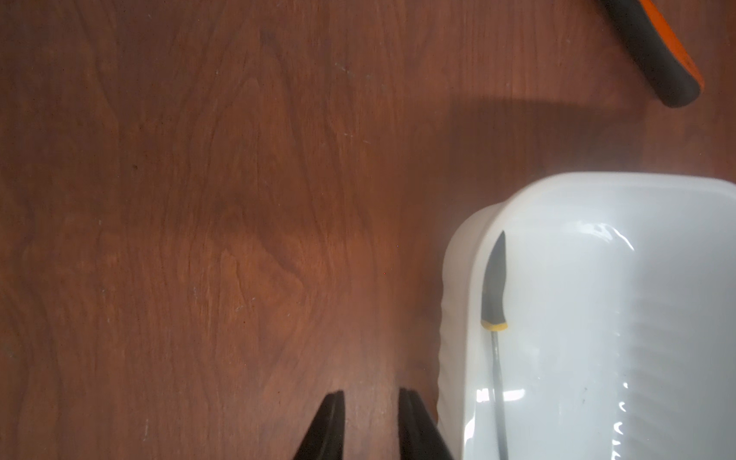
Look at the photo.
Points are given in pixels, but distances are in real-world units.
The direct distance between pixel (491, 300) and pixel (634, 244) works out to 0.110 m.
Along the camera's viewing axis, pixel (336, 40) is 0.173 m out.
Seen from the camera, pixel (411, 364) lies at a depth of 0.188 m.
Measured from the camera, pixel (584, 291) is 0.195 m away.
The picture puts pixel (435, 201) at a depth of 0.184 m.
